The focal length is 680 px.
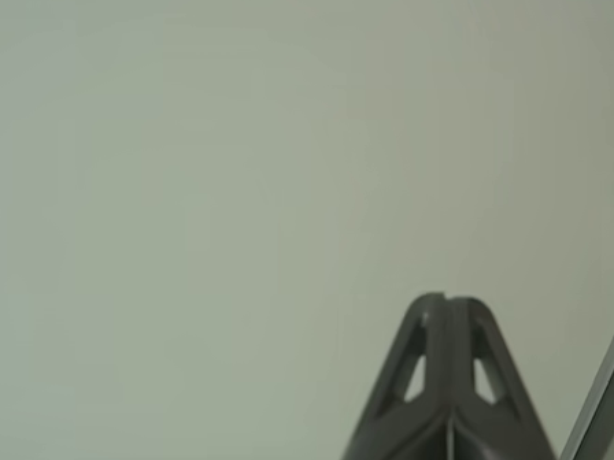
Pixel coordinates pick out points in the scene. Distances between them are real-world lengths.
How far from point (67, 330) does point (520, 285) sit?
0.481 meters

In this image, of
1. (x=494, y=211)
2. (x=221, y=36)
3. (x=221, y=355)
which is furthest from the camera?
(x=221, y=355)

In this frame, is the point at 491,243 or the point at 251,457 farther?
the point at 251,457

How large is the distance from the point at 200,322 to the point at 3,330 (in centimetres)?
19.5

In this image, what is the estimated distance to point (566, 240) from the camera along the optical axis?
0.690 m

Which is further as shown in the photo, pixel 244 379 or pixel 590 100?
pixel 244 379

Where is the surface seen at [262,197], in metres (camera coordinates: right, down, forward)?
(-0.040, -0.030, 0.673)

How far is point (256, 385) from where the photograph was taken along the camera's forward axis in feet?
2.567

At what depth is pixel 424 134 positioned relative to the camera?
0.639 meters

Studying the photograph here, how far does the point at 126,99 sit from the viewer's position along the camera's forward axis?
24.75 inches

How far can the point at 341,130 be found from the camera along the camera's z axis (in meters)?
0.639

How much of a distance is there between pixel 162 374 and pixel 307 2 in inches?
16.98

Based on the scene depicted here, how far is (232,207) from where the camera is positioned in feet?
2.223

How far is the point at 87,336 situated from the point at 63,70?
28.0 centimetres

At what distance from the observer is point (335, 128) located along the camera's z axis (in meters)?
0.638

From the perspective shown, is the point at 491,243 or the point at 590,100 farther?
the point at 491,243

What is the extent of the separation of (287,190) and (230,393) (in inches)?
10.40

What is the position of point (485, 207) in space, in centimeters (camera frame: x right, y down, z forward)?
(18.4, -2.3, 67.3)

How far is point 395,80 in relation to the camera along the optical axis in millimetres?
616

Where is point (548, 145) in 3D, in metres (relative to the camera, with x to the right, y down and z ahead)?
(0.239, -0.084, 0.641)

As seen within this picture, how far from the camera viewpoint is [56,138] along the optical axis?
0.645 meters

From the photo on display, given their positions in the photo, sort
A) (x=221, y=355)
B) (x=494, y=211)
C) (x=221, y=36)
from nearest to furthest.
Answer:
(x=221, y=36) < (x=494, y=211) < (x=221, y=355)

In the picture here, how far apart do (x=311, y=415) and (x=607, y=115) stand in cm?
47.7
